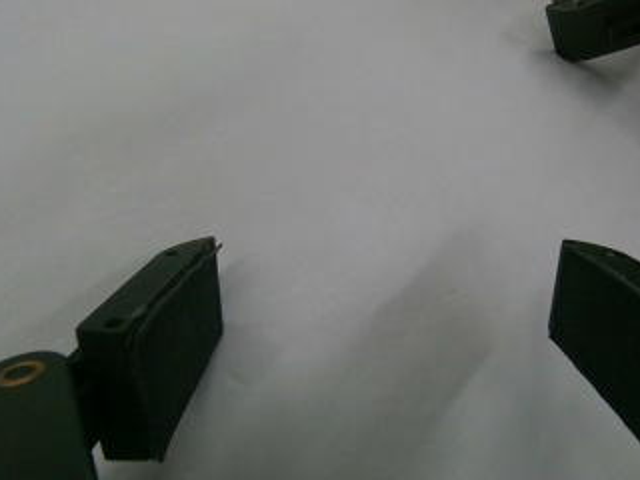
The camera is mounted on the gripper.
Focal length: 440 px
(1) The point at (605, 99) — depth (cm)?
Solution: approximately 15.5 centimeters
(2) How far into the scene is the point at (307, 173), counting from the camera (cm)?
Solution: approximately 12.6 centimeters
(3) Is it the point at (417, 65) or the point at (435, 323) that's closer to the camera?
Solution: the point at (435, 323)
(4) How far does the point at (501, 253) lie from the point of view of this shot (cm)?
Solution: approximately 12.3 centimeters
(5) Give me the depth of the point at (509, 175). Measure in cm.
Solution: approximately 13.5 centimeters
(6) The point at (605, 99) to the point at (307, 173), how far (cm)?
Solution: approximately 11.9 centimeters
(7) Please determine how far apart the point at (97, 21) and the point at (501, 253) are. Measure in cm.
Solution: approximately 14.1 centimeters
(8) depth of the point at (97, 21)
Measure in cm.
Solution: approximately 13.7 centimeters
